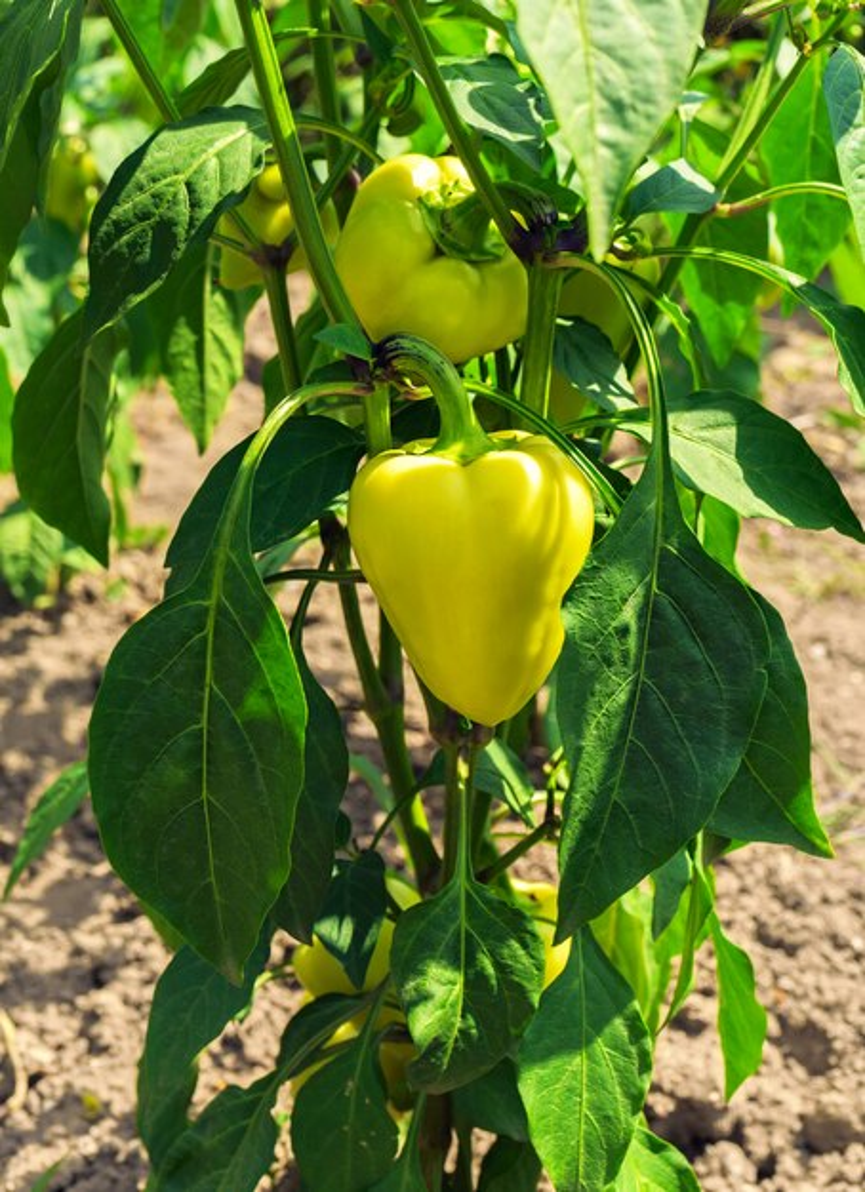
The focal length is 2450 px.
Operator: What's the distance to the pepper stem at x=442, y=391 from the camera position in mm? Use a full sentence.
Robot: The pepper stem at x=442, y=391 has a depth from the camera of 727 millimetres.
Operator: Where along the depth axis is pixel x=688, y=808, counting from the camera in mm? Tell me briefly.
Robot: The range from the camera to pixel x=688, y=808 is 711 millimetres.
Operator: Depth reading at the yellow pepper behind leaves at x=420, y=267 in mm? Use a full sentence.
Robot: The z-distance from the camera to the yellow pepper behind leaves at x=420, y=267 is 761 millimetres.
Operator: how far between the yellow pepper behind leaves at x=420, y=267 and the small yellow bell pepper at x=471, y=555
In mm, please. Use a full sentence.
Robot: Between the yellow pepper behind leaves at x=420, y=267 and the small yellow bell pepper at x=471, y=555, the distance is 100 millimetres.
